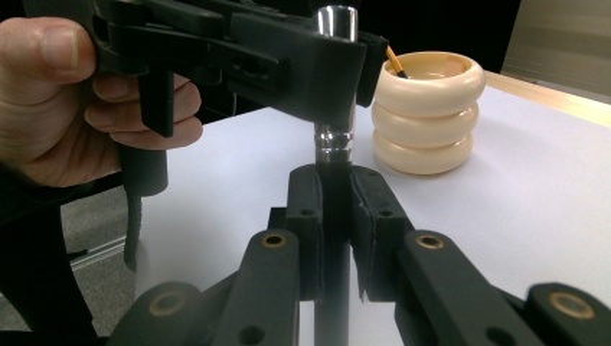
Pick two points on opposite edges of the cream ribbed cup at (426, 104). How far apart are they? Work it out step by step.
Real size ≈ 12.9 cm
Endpoints: (412, 174), (437, 52)
Size in the image = √((437 − 412)² + (174 − 52)²) = 125 px
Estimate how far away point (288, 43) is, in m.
0.09
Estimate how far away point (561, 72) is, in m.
1.27
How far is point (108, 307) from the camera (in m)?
1.12
